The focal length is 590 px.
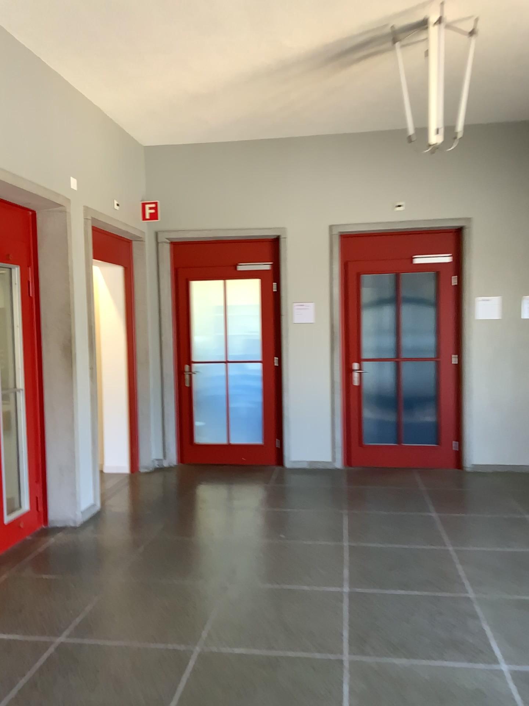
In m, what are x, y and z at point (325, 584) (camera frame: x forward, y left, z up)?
(3.34, -0.35, -1.36)

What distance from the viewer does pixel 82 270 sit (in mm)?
4500

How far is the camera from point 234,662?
262 cm

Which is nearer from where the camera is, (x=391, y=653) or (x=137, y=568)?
(x=391, y=653)

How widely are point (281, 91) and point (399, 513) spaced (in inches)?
135

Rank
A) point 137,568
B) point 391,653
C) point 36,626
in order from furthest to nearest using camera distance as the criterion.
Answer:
point 137,568
point 36,626
point 391,653

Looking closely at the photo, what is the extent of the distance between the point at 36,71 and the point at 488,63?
10.3 feet

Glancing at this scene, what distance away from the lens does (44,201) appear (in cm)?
419

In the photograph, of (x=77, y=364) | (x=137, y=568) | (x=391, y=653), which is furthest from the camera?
(x=77, y=364)

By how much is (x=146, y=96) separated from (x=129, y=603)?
3810 mm

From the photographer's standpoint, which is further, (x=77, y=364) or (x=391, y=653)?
(x=77, y=364)

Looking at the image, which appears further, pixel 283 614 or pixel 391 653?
pixel 283 614

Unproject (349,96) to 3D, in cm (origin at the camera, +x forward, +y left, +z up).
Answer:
(479, -71, 203)

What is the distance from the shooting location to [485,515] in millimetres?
4406

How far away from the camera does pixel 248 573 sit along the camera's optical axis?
350 cm

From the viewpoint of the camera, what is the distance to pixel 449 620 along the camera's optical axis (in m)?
2.92

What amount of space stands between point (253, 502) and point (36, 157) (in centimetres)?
307

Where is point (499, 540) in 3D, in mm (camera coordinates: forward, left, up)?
(3924, -1573, -1304)

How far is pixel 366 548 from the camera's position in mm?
3826

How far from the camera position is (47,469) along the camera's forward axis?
4.39m

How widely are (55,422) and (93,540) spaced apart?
928 millimetres

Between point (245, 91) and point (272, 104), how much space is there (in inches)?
16.1

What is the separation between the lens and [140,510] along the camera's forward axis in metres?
4.70
